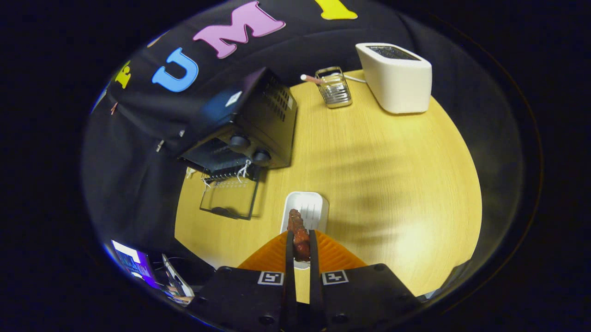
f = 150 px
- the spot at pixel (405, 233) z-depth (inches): 8
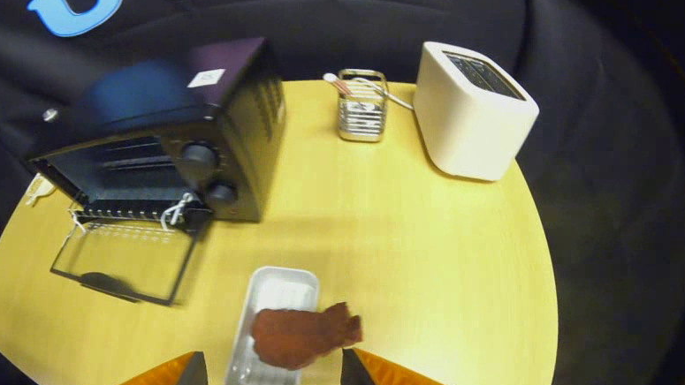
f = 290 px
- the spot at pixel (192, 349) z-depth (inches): 10
